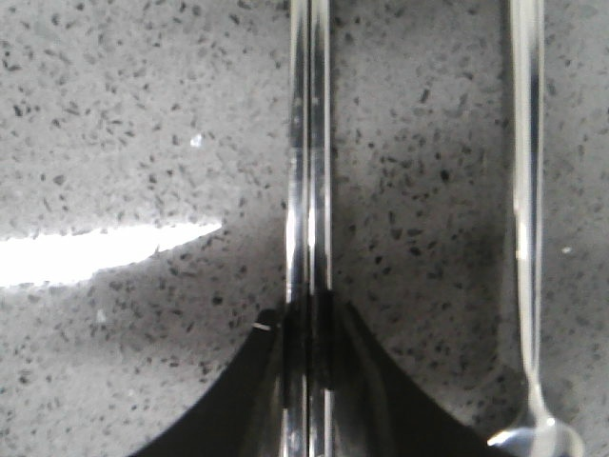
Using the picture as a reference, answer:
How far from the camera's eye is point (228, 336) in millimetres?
125

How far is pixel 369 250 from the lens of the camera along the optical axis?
122 millimetres

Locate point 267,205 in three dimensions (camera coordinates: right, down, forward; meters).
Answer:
(-0.009, -0.003, 0.118)

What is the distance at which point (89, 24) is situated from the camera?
108 millimetres

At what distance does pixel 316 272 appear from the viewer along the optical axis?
12.1cm

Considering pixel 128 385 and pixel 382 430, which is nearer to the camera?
pixel 382 430

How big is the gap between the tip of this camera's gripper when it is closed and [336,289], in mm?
16

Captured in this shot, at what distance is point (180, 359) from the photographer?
4.93 inches

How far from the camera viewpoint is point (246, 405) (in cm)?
7.4

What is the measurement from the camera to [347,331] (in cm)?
9.8

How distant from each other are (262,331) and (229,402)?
0.03m

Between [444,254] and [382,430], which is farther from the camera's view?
[444,254]

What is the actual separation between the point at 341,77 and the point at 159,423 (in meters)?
0.10

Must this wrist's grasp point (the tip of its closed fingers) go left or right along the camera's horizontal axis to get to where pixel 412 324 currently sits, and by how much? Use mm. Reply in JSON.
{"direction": "right", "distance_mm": 27}

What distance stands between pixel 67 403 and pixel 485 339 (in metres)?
0.11

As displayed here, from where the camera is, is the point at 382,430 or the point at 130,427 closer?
the point at 382,430

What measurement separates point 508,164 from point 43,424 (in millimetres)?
139

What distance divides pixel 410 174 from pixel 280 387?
2.38 inches

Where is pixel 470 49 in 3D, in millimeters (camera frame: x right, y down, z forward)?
(41, -40, 114)

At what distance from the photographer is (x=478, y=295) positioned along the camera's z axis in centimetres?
12.6

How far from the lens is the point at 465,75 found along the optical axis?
11.5 centimetres

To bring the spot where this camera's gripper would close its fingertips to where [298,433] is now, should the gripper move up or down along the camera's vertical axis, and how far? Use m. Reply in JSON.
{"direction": "down", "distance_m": 0.026}

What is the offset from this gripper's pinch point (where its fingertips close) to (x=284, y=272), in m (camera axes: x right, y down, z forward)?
(-0.008, -0.018, 0.005)

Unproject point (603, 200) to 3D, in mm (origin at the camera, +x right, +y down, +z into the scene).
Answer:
(79, -4, 123)
